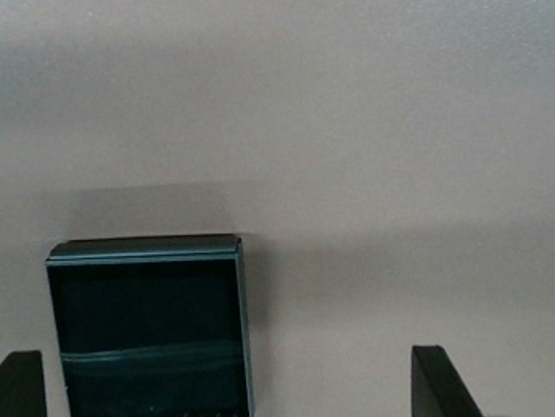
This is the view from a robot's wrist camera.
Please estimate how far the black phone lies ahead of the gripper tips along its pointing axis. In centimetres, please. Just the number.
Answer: 6.2
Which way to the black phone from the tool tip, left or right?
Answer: left
